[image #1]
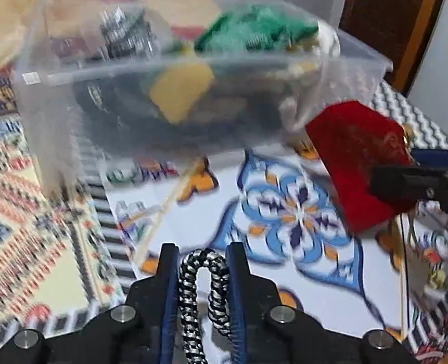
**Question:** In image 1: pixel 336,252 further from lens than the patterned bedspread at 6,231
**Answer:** Yes

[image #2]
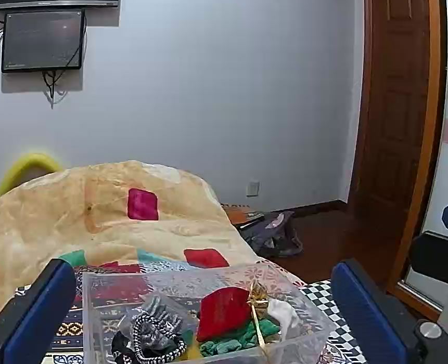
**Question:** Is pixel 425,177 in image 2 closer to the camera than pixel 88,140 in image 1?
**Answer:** No

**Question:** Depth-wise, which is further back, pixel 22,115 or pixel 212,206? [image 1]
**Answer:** pixel 212,206

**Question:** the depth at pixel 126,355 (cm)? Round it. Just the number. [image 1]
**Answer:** 7

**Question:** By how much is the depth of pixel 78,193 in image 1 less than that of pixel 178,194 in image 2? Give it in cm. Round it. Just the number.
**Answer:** 74

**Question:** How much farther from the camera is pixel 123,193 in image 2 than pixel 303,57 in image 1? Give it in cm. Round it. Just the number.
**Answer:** 64

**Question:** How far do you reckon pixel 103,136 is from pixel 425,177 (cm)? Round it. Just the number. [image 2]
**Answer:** 153

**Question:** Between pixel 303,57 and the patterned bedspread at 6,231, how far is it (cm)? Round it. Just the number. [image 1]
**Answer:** 20

